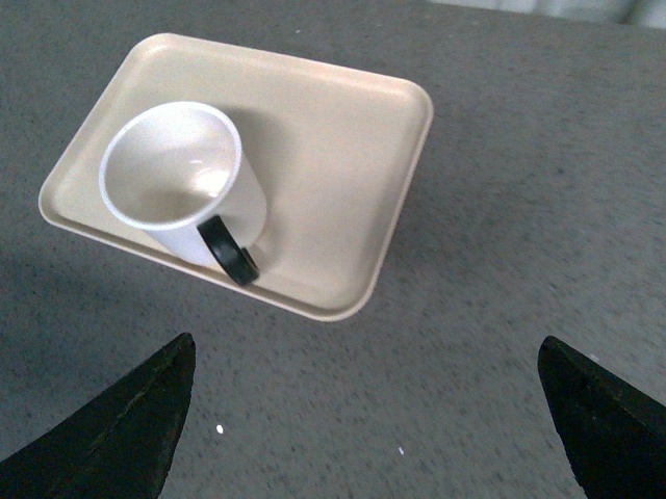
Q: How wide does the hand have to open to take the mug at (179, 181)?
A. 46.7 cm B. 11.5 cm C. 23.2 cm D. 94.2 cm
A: B
